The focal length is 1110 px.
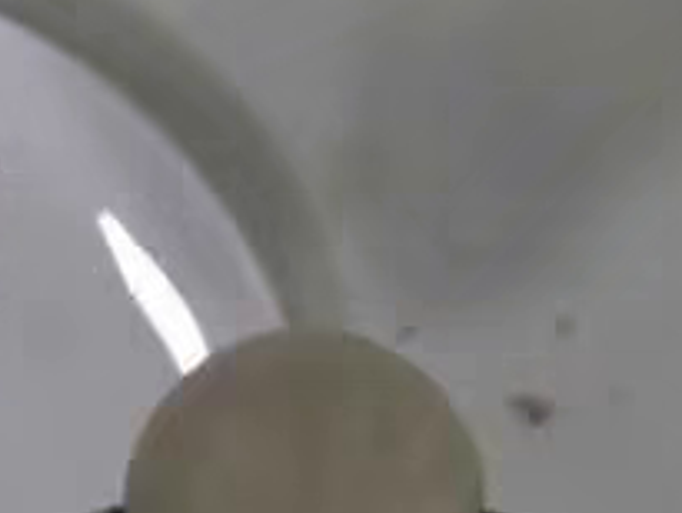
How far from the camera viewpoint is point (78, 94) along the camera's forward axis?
0.30 meters

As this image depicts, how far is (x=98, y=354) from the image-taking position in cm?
32.3

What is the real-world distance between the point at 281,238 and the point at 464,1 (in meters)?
0.10

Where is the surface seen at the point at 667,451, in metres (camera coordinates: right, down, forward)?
(0.111, 0.067, 0.387)

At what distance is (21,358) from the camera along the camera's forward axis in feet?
1.05

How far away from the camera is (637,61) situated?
0.38 meters

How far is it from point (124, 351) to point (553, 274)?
14.5cm

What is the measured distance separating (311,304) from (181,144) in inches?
2.56

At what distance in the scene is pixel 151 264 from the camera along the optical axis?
1.045ft

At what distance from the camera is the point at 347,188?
35.3 centimetres

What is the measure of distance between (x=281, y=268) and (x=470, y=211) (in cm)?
6.6

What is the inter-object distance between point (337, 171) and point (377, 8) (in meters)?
0.05

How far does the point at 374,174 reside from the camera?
1.167 feet

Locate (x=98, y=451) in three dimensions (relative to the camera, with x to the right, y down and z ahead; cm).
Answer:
(-7.4, 5.9, 32.6)

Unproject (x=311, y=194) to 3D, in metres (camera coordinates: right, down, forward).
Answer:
(-0.010, -0.019, 0.350)

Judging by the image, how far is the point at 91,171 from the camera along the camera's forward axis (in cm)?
31.1

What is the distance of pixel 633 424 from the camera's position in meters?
0.38
